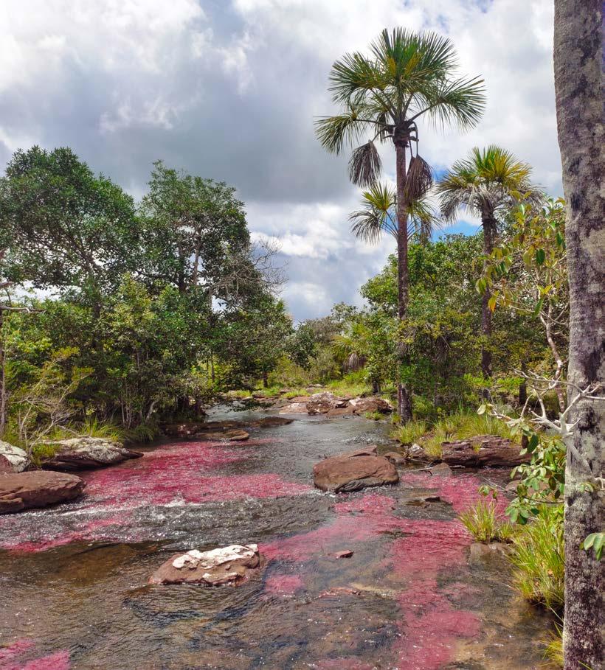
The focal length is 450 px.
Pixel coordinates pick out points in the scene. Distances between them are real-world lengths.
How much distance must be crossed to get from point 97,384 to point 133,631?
14.4m

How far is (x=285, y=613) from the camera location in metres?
4.70

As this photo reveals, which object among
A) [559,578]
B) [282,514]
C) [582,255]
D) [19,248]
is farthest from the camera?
[19,248]

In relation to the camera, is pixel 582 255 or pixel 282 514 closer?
pixel 582 255

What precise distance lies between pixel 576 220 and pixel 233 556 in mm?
5383

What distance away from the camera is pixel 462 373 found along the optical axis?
50.3 ft

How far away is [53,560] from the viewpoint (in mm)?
6355

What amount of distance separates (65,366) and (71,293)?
360cm

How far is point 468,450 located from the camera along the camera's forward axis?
36.9 ft

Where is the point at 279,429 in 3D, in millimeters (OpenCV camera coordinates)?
(-1067, 4337, 20688)

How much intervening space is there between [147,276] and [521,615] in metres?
20.7

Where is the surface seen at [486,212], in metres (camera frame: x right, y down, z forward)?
(6.65, -4.42, 16.27)

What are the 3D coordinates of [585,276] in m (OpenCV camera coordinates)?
(1.82, -0.38, 2.90)

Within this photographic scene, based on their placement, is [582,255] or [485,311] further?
[485,311]

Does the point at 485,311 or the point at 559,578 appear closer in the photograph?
the point at 559,578

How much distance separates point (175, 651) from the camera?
4.09 meters

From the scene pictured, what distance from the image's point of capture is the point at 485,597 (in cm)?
481

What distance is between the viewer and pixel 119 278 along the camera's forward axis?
20609mm

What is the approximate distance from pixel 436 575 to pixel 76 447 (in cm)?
1061

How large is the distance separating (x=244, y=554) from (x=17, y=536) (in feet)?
13.6

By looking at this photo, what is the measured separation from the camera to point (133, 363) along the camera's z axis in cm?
1770

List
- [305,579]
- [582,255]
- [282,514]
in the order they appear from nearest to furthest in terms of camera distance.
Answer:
[582,255] → [305,579] → [282,514]

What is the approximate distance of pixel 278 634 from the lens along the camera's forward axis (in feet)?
14.1
